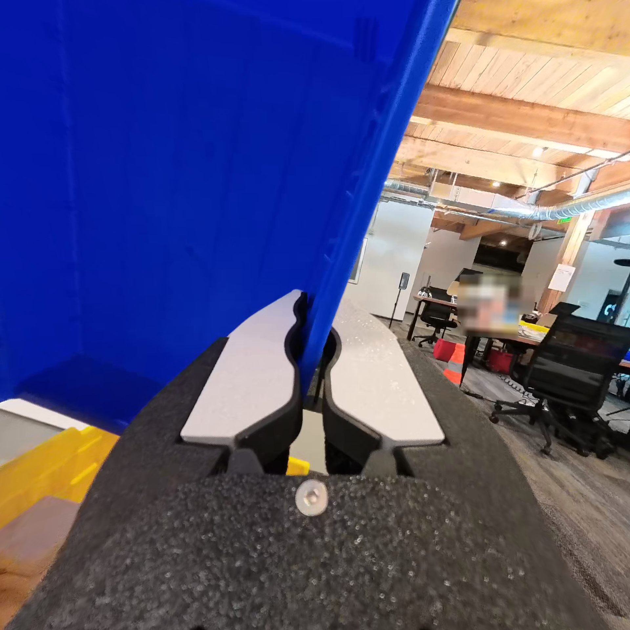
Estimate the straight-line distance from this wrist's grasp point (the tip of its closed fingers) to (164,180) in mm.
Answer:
123

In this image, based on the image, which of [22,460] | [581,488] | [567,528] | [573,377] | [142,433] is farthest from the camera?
[573,377]

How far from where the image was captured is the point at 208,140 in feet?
0.512

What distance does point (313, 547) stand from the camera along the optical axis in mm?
43

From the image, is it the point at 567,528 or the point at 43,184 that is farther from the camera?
the point at 567,528

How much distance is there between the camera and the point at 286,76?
141 millimetres

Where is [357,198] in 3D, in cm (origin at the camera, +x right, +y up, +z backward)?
(1.3, 3.6, -8.1)

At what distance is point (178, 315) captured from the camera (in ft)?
0.652

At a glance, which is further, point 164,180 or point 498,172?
point 498,172

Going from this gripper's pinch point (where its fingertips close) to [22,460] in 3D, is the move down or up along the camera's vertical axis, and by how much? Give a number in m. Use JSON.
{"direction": "down", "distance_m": 0.118}

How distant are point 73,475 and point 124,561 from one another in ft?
0.940

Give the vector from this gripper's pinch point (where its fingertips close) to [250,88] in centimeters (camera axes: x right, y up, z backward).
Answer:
(-3.4, 11.4, -0.1)

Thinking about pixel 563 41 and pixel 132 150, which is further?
pixel 563 41

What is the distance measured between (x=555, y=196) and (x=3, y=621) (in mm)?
7015

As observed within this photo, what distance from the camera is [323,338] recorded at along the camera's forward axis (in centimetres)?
9.5

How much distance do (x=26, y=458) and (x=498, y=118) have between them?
4.769 m

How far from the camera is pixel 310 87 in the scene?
0.462 feet

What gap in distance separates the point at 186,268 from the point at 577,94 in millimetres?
4836

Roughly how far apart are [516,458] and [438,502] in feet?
7.970

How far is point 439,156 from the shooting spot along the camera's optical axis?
4.567m

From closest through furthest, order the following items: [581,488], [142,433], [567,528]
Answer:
[142,433] < [567,528] < [581,488]

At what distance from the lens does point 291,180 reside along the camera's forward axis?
15.8cm

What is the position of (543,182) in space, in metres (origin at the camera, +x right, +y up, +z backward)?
(3.876, 2.242, -4.476)

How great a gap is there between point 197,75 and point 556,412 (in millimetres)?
3272

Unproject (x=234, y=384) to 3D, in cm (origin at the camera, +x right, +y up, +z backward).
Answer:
(-2.3, -2.0, -7.7)

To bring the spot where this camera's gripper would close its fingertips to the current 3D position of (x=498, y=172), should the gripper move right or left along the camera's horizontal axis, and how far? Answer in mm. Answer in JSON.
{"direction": "right", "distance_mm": 3132}

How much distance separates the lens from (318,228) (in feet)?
0.542
